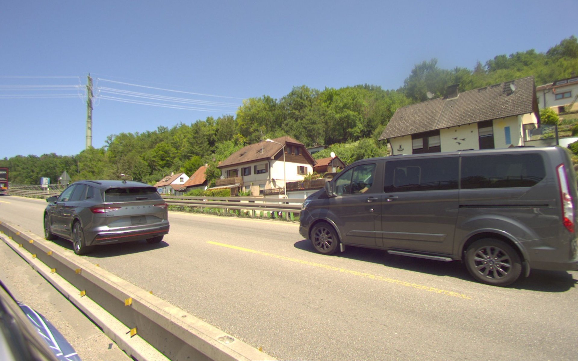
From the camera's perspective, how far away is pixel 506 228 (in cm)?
418

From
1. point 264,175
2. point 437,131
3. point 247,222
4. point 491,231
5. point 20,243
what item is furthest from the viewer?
point 264,175

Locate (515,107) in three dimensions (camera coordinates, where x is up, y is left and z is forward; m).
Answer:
(6.42, -21.14, 27.52)

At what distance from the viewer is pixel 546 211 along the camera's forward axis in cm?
392

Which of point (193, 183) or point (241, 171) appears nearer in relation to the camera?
point (241, 171)

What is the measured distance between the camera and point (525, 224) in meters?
4.04

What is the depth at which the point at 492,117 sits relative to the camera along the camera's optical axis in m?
28.0

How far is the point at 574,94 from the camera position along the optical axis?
1792 inches

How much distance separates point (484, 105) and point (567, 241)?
32257 millimetres

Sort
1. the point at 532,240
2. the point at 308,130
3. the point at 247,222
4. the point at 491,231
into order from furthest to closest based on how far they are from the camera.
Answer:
the point at 308,130 > the point at 247,222 > the point at 491,231 > the point at 532,240

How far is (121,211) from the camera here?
5031mm

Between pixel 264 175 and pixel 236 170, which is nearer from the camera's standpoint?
pixel 264 175

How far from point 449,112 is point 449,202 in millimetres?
32829

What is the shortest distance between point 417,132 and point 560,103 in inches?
1267

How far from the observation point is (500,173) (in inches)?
167

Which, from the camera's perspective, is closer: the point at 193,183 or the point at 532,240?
the point at 532,240

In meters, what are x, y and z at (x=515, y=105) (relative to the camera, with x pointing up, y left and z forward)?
(6.70, -21.45, 27.89)

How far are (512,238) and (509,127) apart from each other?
30.0 m

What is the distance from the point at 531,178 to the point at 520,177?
0.12m

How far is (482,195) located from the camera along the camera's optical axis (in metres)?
4.35

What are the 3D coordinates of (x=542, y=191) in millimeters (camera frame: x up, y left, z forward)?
(-155, -3417, 3978)

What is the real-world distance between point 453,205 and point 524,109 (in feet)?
97.7

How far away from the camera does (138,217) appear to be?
17.2 ft
